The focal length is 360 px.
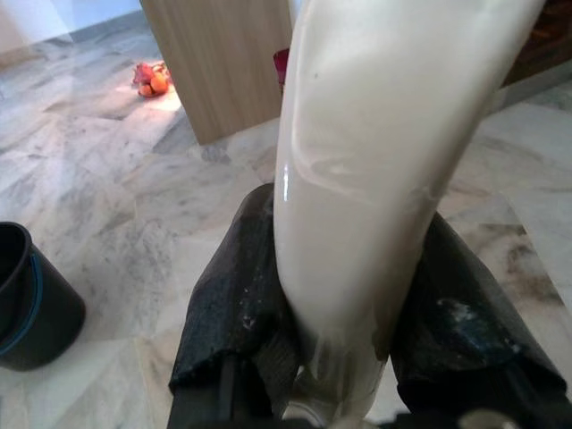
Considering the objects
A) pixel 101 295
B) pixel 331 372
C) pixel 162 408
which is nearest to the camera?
pixel 331 372

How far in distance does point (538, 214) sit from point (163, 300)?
1.02 m

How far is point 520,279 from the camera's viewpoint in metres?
0.85

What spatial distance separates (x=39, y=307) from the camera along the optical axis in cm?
80.8

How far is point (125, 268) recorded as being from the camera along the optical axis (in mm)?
1065

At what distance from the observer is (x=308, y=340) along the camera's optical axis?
0.225ft

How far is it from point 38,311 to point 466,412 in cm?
95.7

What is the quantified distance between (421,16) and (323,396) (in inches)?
3.20

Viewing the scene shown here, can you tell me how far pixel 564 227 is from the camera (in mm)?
920

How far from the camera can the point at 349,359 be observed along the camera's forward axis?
7.0cm

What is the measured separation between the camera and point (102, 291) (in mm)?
1021

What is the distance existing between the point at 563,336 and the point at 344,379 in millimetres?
942

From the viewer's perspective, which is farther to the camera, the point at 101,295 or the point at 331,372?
the point at 101,295

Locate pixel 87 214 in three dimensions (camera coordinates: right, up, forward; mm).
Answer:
(-702, -23, 1272)

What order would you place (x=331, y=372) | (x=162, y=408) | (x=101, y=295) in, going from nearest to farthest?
1. (x=331, y=372)
2. (x=162, y=408)
3. (x=101, y=295)

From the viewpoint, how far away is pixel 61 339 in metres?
0.89

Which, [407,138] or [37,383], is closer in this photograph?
[407,138]

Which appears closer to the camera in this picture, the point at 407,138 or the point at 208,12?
the point at 407,138

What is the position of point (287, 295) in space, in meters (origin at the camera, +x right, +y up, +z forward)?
(0.000, -0.017, 0.070)

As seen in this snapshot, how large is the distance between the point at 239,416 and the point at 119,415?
2.954 feet

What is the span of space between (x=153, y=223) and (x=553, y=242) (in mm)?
1136

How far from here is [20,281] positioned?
779mm

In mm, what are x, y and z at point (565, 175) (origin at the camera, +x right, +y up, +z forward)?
(796, 90, 1026)
